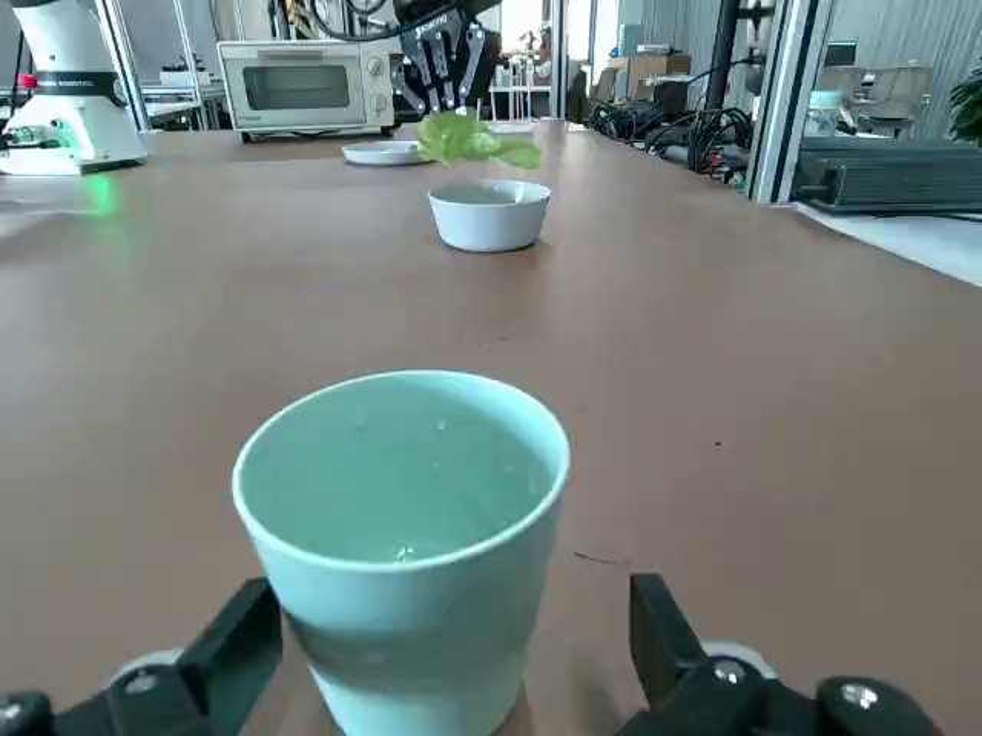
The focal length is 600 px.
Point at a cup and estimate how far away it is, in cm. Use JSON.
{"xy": [396, 494], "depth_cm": 17.5}
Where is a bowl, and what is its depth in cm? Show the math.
Pixel: (485, 215)
Edge pixels: (434, 216), (543, 216)
Size in pixels = 543 − 434 = 109 px
Physical size ≈ 10.1 cm
Depth = focal length × physical size / size in pixels = 600 × 10.1 / 109 = 55.6 cm
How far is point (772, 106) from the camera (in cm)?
66.6
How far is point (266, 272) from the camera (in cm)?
51.4
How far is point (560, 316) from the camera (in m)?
0.422
